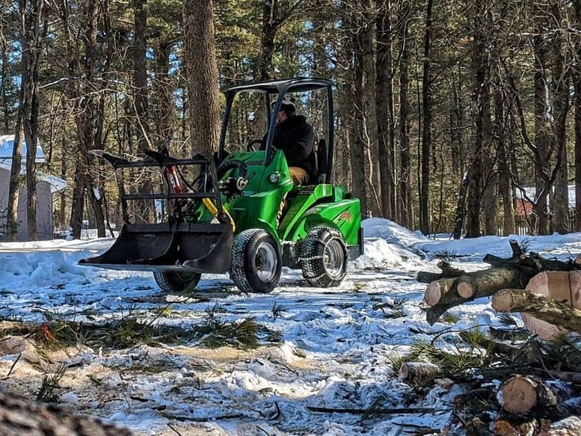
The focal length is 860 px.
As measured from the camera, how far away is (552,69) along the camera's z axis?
24590 millimetres

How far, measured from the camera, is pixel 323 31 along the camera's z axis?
85.3 feet

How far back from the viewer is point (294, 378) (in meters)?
5.16

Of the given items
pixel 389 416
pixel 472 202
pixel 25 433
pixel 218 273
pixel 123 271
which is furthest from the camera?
pixel 472 202

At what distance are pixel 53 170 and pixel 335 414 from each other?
3947 cm

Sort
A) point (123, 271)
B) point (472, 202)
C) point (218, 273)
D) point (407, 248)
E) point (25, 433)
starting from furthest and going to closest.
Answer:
point (472, 202) > point (407, 248) > point (123, 271) > point (218, 273) > point (25, 433)

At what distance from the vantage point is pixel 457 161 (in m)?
36.7

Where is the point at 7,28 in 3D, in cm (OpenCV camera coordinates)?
(-772, -517, 2267)

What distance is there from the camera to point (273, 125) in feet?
29.1

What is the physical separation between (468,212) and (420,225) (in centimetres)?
1032

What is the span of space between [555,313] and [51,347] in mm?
3366

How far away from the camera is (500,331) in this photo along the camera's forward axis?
4.89 metres

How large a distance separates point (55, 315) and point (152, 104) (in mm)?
10388

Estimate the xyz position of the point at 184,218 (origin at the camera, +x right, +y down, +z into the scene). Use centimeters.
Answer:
(-102, 0, 810)

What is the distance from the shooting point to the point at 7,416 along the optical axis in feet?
4.07

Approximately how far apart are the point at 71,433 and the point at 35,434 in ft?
0.19

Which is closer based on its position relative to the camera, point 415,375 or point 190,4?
point 415,375

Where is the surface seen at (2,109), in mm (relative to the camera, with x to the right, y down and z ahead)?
(-12123, -4584, 34994)

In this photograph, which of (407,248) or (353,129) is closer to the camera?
(407,248)

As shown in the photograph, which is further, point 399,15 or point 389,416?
point 399,15

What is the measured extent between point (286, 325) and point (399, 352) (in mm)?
1241

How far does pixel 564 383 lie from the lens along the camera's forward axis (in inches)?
160

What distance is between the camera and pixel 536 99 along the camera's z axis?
25.1 meters
